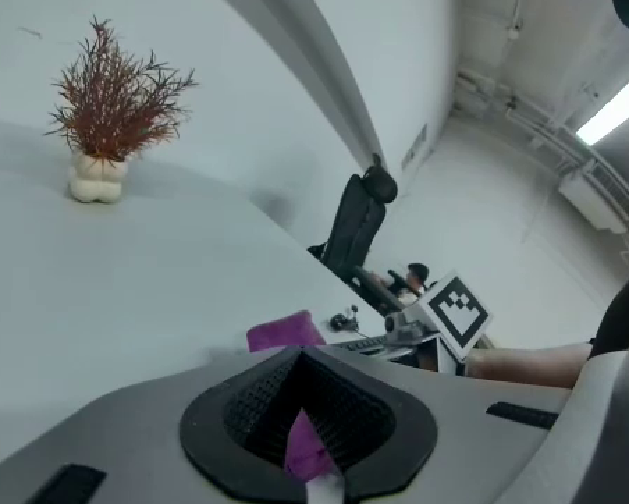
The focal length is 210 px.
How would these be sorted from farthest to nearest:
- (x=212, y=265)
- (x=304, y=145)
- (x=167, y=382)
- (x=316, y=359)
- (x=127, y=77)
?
(x=304, y=145), (x=212, y=265), (x=127, y=77), (x=316, y=359), (x=167, y=382)

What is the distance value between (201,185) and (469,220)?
3.022 meters

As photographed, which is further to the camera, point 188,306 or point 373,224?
point 373,224

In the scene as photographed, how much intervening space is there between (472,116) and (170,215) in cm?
368.2

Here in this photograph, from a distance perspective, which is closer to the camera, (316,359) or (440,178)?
(316,359)

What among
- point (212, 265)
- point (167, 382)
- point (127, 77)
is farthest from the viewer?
point (212, 265)

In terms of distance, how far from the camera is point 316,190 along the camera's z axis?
1.456 meters

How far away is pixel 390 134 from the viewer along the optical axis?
143.9 centimetres

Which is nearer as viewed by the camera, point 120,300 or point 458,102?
point 120,300

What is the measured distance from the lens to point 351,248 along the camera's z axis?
42.14 inches

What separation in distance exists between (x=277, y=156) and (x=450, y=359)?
1052 mm

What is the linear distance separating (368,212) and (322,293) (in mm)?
714

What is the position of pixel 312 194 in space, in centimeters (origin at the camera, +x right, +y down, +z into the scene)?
(-1.2, -40.7, 144.8)

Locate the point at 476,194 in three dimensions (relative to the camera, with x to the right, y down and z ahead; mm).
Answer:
(2173, -743, 2412)

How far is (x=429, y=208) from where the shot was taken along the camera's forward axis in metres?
2.663

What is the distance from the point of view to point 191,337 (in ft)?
0.668

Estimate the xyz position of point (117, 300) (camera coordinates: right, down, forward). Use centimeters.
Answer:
(-21.2, 5.5, 17.2)

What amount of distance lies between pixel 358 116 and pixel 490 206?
236.4cm

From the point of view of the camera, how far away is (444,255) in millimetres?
2548

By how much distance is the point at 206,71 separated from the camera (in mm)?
492

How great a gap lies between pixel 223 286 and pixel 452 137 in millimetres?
3534

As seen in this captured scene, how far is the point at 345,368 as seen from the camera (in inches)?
3.29

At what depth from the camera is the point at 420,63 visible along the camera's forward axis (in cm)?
111.5
